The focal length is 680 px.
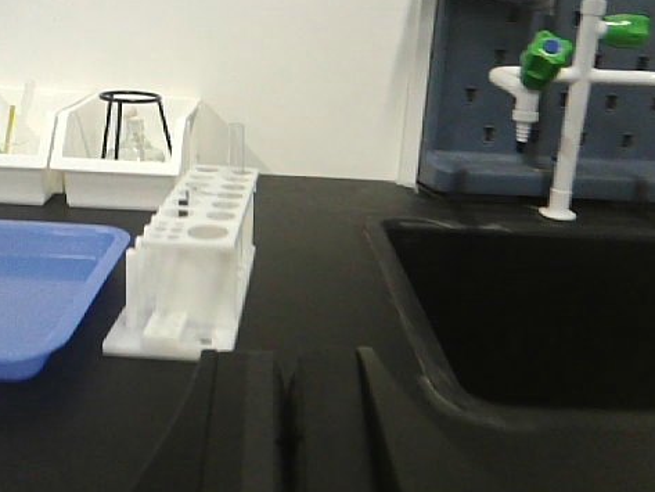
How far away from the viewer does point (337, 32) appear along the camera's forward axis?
3.263ft

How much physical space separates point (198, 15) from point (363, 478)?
0.971 metres

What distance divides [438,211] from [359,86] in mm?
236

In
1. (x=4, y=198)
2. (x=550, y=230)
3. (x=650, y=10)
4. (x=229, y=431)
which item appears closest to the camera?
(x=229, y=431)

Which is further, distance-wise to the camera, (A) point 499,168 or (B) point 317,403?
(A) point 499,168

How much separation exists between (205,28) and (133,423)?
691 mm

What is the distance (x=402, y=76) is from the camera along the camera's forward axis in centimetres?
102.4

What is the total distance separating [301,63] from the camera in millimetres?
1005

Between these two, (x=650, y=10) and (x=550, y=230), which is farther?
(x=650, y=10)

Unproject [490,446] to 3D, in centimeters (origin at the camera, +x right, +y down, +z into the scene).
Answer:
(10.3, 12.8, 45.1)

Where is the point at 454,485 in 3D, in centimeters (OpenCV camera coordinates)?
(1.5, 2.8, 8.3)

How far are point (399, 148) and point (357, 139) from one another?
0.067 metres

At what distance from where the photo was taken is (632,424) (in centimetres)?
49.0

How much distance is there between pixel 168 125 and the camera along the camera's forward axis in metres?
0.998

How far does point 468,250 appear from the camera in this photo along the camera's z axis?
0.888m

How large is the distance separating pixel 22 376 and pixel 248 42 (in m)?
0.658

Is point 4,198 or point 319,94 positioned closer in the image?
point 4,198

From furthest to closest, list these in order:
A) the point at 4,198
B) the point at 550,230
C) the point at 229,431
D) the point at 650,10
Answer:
the point at 650,10 > the point at 550,230 > the point at 4,198 > the point at 229,431

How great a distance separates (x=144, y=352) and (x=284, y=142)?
1.924 feet

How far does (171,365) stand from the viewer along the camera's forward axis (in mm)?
508

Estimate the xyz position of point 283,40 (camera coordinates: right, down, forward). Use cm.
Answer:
(-6.5, -30.1, 99.2)

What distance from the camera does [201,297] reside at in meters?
0.537

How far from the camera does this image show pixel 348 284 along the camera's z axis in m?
0.675
